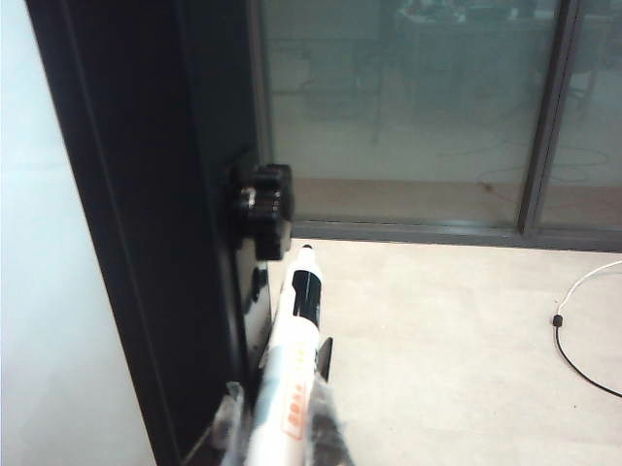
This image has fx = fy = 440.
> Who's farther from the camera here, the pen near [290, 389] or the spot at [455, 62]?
The spot at [455, 62]
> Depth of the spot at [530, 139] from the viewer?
Approximately 5 ft
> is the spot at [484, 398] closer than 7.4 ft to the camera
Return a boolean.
True
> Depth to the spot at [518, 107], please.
Approximately 5 ft
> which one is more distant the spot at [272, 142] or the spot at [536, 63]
The spot at [272, 142]
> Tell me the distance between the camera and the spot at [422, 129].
Approximately 5 ft
